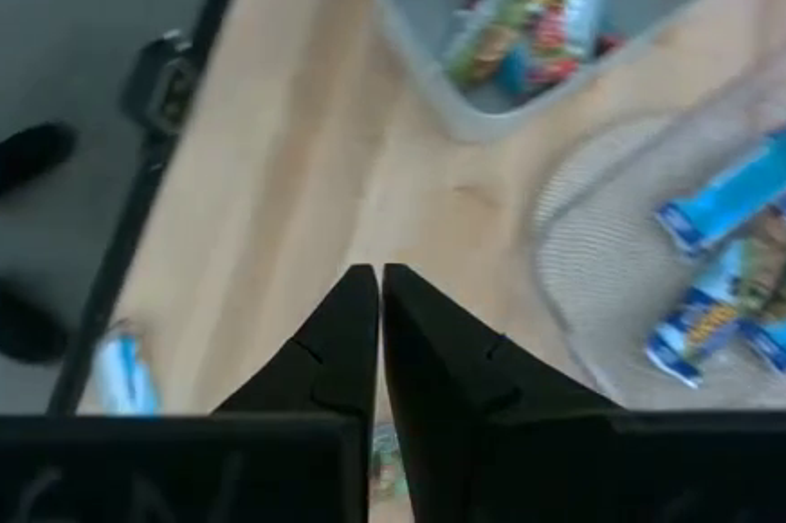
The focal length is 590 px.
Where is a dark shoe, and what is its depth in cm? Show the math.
Pixel: (31, 154)
Edges: (6, 138), (30, 181)
Span in the image = √((30 − 6)² + (181 − 138)²) = 49 px
Physical span ≈ 10.6 cm
Distance from the camera = focal length × physical span / span in the image = 590 × 10.6 / 49 = 127.6 cm
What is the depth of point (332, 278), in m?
0.40
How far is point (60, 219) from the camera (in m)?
1.29
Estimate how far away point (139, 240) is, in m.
0.41
